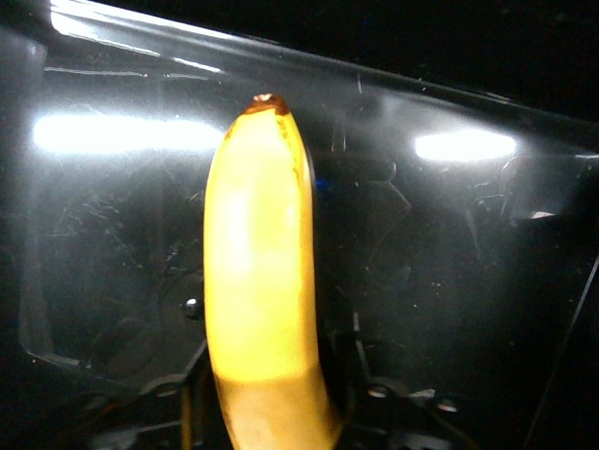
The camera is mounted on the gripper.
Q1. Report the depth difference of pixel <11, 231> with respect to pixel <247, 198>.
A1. 4.9 centimetres behind.

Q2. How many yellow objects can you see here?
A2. There is one yellow object.

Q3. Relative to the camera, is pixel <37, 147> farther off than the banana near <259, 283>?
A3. Yes.

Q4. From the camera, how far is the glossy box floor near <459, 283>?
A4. I'd say 14.8 centimetres.

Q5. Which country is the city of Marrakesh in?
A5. Morocco

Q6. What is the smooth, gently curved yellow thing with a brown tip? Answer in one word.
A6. Banana

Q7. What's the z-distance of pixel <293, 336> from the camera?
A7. The camera is 11.7 centimetres from pixel <293, 336>.

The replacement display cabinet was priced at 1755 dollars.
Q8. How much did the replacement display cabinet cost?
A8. 1755 dollars

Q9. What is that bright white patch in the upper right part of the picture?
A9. A reflection of a light

